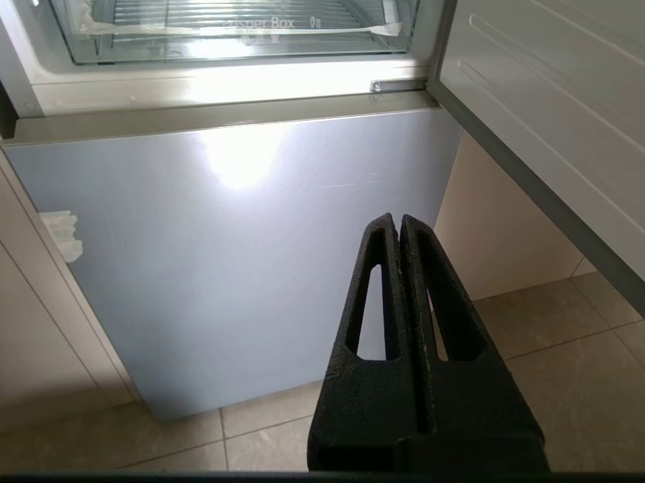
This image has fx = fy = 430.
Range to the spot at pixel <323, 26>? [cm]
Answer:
64.4 cm
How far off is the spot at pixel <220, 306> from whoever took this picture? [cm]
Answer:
83.6 cm
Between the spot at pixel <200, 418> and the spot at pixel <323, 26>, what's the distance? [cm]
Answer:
95.0 cm
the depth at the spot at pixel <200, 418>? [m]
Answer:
1.122 m
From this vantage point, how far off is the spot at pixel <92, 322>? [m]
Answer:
0.904 m
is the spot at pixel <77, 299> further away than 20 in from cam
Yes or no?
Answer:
yes
